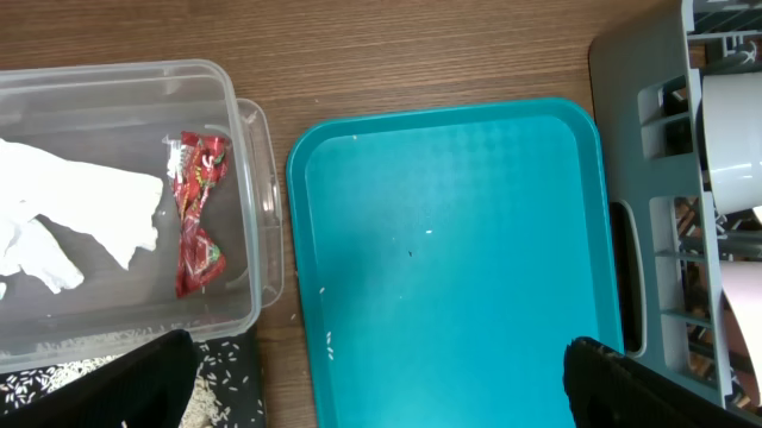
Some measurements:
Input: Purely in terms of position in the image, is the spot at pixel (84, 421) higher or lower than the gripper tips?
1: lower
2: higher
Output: 1
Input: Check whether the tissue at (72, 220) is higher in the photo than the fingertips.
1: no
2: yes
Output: 2
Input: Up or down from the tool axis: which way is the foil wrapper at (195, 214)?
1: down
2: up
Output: 1
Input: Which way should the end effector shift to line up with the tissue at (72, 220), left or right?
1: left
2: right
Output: 1
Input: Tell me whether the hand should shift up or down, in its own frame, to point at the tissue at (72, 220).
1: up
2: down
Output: 2
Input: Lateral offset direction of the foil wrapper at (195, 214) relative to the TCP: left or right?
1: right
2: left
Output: 2
